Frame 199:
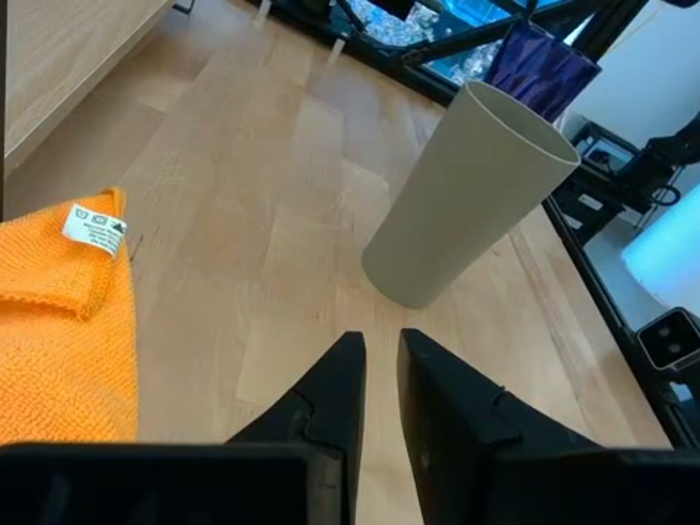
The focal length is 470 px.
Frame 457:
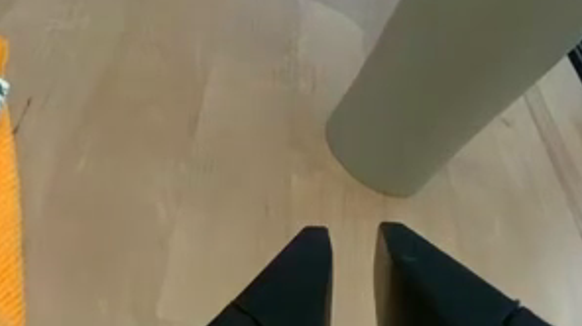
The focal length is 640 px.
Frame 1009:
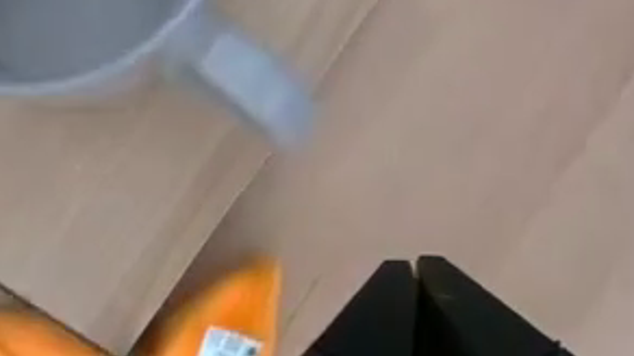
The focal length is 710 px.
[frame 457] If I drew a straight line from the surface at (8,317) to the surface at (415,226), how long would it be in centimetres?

19.8 cm

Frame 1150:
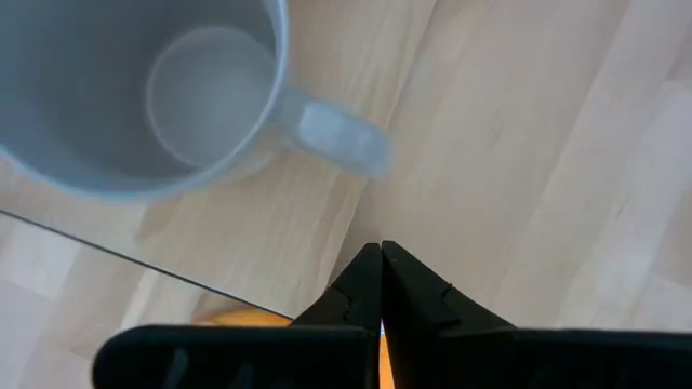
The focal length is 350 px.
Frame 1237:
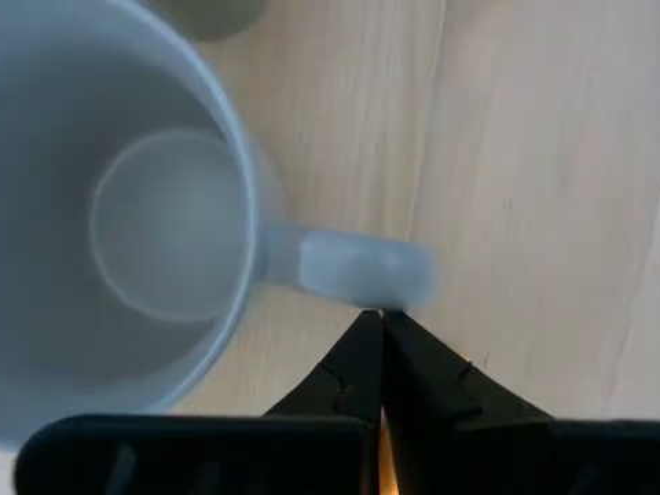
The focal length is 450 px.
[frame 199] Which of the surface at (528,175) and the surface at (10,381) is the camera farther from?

The surface at (528,175)

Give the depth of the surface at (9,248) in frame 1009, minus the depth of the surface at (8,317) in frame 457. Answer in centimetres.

8.0 cm

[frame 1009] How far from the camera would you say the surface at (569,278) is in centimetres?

34.0 cm

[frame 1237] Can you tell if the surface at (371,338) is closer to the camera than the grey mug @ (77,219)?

Yep

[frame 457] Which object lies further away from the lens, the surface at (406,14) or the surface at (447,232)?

The surface at (447,232)

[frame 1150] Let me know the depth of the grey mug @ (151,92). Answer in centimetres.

19.5 cm

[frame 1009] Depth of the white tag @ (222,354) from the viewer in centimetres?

27.8 cm

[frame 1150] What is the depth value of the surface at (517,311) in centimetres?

25.4 cm

